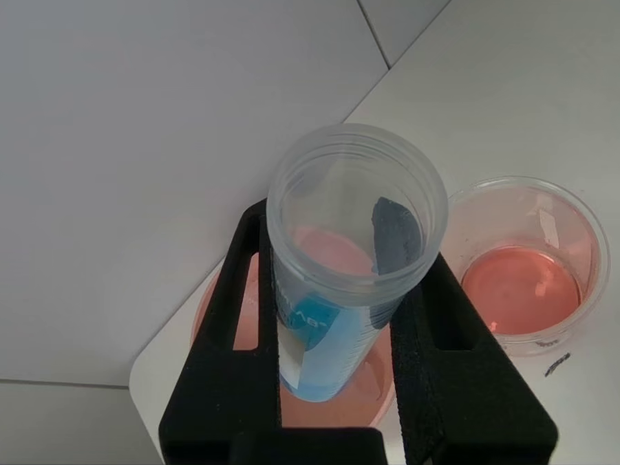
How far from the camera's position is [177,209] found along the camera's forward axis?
346 mm

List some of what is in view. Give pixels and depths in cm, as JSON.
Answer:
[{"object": "container", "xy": [524, 261], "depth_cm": 30.5}, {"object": "pink bowl", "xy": [372, 402], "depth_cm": 28.4}]

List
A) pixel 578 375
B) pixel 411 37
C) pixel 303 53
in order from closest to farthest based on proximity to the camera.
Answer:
pixel 578 375 < pixel 303 53 < pixel 411 37

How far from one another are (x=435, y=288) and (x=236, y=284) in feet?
0.141

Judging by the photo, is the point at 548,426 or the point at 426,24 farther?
the point at 426,24

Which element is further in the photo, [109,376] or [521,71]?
[109,376]

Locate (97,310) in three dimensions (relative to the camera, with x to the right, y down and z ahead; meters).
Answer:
(-0.173, 0.064, 0.353)

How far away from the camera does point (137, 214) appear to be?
32.4cm

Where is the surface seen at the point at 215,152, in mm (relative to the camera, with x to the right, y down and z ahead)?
(-72, -61, 337)

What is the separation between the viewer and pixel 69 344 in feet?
1.162

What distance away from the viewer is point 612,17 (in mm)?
339

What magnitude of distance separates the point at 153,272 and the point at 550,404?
302mm

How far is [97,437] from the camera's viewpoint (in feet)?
1.502

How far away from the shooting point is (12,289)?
0.950ft

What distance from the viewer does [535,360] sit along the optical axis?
28.8 cm

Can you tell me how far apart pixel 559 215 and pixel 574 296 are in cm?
8.3

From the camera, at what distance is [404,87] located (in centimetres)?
40.1

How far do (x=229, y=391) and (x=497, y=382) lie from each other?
4.3 centimetres
